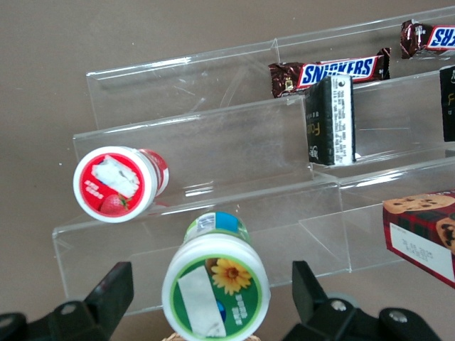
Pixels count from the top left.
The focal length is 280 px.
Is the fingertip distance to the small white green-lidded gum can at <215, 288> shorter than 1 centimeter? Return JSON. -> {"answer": false}
